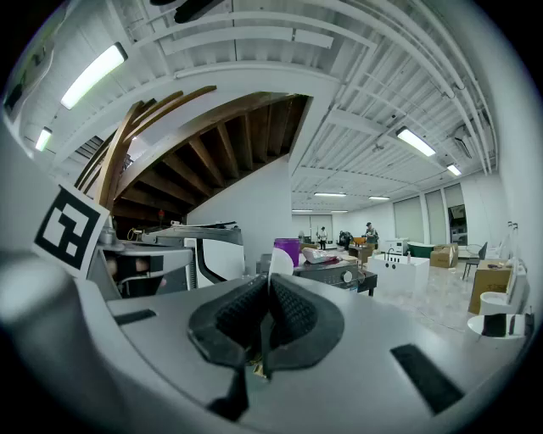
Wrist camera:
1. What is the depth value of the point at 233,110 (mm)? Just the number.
886
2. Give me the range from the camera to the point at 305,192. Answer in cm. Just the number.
435.6
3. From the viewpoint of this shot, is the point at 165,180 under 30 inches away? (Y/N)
N
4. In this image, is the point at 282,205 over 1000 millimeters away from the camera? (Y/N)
Y
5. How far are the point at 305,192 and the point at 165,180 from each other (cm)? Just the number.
400.7
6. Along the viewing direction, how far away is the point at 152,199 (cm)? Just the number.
120.1
